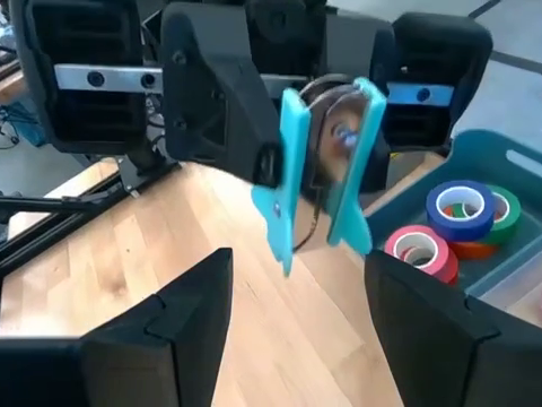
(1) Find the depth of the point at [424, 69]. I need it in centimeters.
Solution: 16.9 cm.
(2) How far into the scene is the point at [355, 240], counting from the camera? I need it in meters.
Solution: 0.105 m.
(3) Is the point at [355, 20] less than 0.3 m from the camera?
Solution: Yes.
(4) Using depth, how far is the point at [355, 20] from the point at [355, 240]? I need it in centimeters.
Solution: 8.6 cm.
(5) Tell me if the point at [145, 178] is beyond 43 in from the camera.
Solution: No.
